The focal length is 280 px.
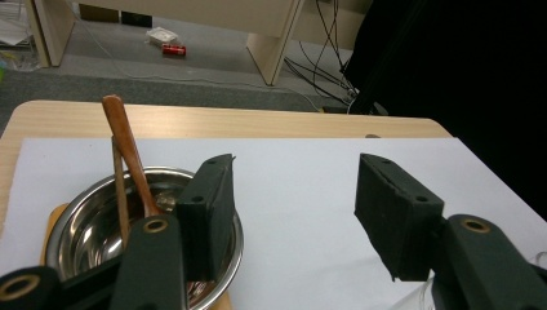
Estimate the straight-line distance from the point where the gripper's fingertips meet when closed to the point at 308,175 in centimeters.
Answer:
27.2

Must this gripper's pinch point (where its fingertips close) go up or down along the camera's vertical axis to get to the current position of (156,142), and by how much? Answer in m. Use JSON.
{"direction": "up", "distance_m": 0.023}

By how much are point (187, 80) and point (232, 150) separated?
1.452 meters

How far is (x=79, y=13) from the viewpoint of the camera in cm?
181.3

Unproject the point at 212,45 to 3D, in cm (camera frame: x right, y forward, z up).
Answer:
(-45.6, 210.3, 82.5)

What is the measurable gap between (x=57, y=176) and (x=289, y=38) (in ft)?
5.367

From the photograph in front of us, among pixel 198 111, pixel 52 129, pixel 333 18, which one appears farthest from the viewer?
pixel 333 18

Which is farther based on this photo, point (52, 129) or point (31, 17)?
point (31, 17)

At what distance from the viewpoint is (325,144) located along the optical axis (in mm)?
443

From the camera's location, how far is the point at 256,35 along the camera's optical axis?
2.090 m

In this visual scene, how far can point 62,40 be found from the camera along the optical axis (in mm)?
1487

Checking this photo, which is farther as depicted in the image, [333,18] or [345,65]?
[345,65]

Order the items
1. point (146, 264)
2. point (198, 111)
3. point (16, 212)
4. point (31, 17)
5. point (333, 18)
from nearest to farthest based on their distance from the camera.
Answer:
1. point (146, 264)
2. point (16, 212)
3. point (198, 111)
4. point (31, 17)
5. point (333, 18)

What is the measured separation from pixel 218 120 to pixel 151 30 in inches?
72.05

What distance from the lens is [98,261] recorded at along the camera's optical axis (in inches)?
8.53

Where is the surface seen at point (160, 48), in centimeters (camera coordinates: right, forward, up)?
(-74.5, 185.0, 71.0)

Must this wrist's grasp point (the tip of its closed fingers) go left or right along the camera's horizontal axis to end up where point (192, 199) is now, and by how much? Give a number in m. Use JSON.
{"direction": "left", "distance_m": 0.030}

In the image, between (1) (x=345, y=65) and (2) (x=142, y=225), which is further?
(1) (x=345, y=65)

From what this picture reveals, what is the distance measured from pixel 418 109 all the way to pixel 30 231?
1575 millimetres

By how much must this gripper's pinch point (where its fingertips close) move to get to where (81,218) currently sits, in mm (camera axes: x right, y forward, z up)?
(-156, 99, -41)

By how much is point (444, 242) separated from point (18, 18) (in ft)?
6.863

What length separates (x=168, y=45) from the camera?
5.999 feet

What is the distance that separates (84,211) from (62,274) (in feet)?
0.167

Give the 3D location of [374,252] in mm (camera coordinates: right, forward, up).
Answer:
(119, 324, -113)

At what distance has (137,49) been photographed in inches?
69.25

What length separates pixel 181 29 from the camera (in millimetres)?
2160

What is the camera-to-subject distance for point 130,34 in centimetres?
187.5
